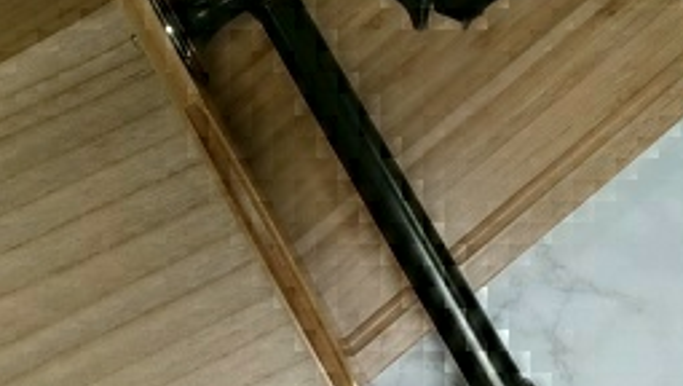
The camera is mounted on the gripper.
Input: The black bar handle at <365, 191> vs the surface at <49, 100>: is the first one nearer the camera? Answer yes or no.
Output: Yes.
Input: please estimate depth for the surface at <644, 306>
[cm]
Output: 43.5 centimeters.
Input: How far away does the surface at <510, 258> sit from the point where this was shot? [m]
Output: Roughly 0.426 meters.
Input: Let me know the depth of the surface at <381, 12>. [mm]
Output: Roughly 442 millimeters from the viewpoint.
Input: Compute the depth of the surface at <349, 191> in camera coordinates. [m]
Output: 0.428 meters.
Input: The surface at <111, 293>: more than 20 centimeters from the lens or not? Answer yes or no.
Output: Yes.
